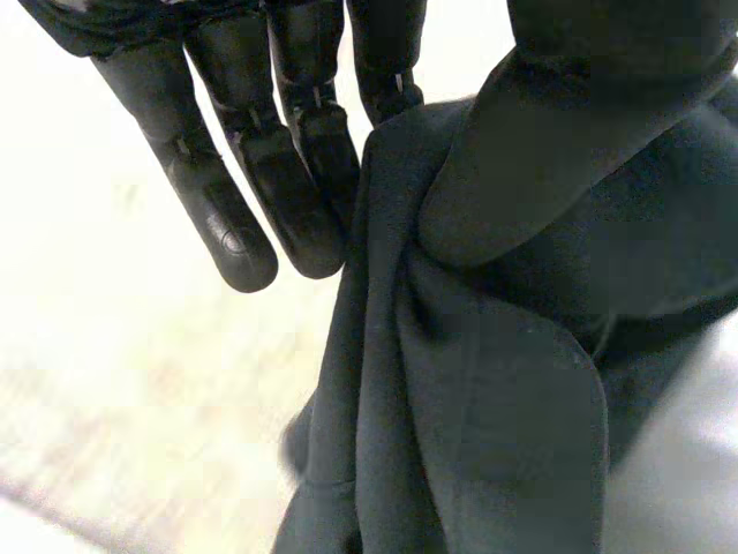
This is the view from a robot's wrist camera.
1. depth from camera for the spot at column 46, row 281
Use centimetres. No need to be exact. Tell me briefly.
Depth: 46 centimeters.
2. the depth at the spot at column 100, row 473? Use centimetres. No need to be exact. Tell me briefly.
Looks like 46 centimeters.
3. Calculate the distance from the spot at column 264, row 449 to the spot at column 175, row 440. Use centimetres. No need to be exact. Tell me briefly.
approx 9 centimeters
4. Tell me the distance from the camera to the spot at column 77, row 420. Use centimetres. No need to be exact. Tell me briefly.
About 46 centimeters from the camera.
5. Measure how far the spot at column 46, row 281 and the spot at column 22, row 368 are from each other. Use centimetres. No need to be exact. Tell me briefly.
9 centimeters or so.
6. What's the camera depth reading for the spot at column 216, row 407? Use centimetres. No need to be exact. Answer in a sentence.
The camera is 49 centimeters from the spot at column 216, row 407.
